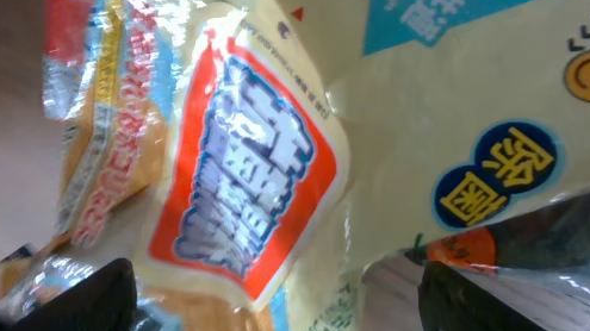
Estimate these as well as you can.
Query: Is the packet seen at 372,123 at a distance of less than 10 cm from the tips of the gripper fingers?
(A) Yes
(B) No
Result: (A) Yes
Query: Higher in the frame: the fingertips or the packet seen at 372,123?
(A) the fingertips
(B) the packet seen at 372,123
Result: (B) the packet seen at 372,123
